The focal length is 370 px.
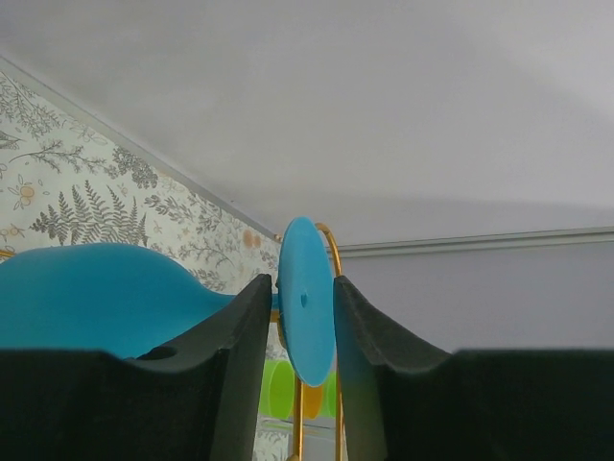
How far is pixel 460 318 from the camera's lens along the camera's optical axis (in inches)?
34.30

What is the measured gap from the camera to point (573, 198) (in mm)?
665

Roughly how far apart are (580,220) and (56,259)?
90.5 centimetres

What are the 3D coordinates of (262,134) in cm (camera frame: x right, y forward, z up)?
(-6.4, 50.0, 13.5)

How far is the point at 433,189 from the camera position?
0.649 metres

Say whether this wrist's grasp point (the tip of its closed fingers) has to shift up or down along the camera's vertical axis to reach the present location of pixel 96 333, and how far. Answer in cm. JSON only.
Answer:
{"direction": "down", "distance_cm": 2.6}

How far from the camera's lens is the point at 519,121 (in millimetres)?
454

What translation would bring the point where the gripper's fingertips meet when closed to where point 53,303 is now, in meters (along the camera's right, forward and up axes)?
(-0.117, 0.025, -0.014)

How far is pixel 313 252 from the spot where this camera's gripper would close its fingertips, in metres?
0.030

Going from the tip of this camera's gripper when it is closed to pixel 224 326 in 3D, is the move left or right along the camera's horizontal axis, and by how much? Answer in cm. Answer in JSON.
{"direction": "left", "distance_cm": 1.7}

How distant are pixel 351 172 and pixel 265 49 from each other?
0.275 m

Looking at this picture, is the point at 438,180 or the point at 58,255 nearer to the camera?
the point at 58,255

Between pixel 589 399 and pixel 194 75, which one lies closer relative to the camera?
pixel 589 399

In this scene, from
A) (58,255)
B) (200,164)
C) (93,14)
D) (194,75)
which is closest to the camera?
(58,255)

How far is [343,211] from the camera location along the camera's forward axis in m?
0.764

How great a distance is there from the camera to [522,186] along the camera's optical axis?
627 mm

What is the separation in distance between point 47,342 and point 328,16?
31.3 centimetres

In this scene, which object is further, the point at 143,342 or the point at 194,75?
the point at 194,75

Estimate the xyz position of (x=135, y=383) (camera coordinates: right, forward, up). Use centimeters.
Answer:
(-1.8, 3.8, -1.5)

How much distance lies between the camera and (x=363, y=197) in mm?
690

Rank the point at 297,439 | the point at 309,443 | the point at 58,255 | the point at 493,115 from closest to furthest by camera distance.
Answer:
the point at 297,439, the point at 58,255, the point at 493,115, the point at 309,443

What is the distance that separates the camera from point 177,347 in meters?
0.079

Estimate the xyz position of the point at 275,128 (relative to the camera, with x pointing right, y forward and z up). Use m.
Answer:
(-0.044, 0.484, 0.139)

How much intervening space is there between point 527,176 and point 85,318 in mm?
627

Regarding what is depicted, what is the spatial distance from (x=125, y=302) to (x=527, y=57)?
1.324ft

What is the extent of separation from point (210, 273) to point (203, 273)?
19mm

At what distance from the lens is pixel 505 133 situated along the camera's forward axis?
47.9 cm
